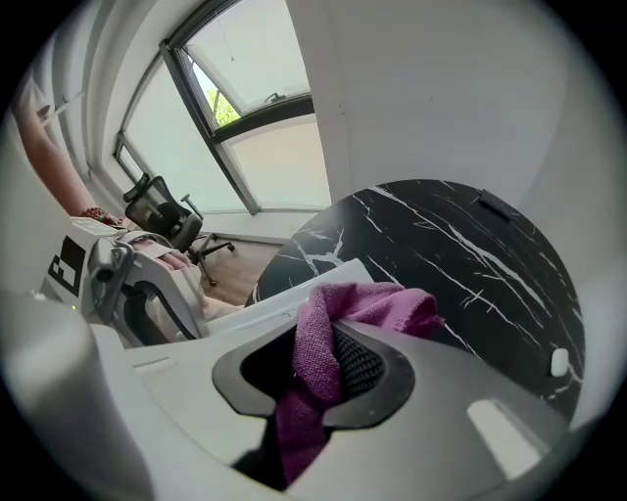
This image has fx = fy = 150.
Find the distance between pixel (313, 182) and the camera. In mm, please. Leave out the unit.
=> 1017
Is the distance from the camera to pixel (271, 171) smaller than the distance from the camera to pixel (381, 294)? Return a boolean.
=> false
What's the distance from my viewpoint to pixel (233, 241) in mm? Leave out the unit.
=> 1369
I need the actual distance from pixel (238, 210) to pixel (381, 294), not the on-screen one. In mm, please. Leave out the unit.
=> 1731
please estimate depth for pixel (238, 210)
In mm, please. Leave out the unit.
=> 1494
